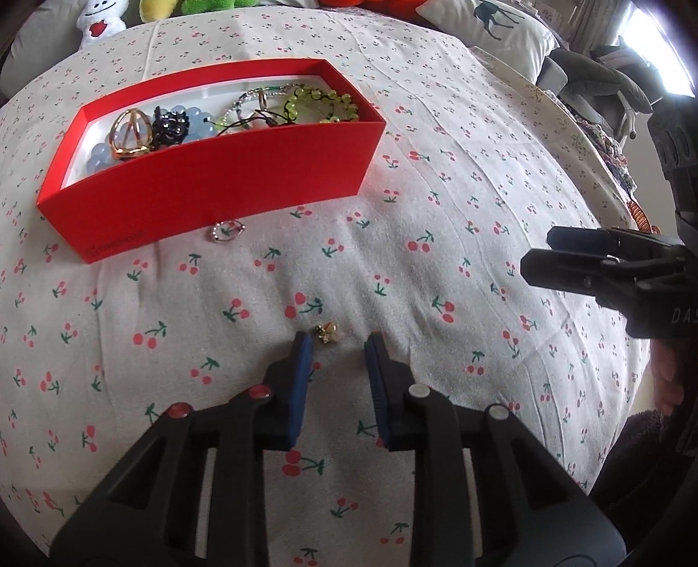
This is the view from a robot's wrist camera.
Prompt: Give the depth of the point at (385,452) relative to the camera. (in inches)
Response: About 3.8 in.

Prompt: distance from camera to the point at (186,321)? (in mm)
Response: About 110 mm.

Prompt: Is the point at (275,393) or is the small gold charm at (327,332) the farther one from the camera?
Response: The small gold charm at (327,332).

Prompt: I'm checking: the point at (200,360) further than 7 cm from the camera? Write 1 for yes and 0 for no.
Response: 1

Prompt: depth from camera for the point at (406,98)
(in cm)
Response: About 23.5 cm.

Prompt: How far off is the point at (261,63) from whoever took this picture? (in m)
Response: About 0.133 m.

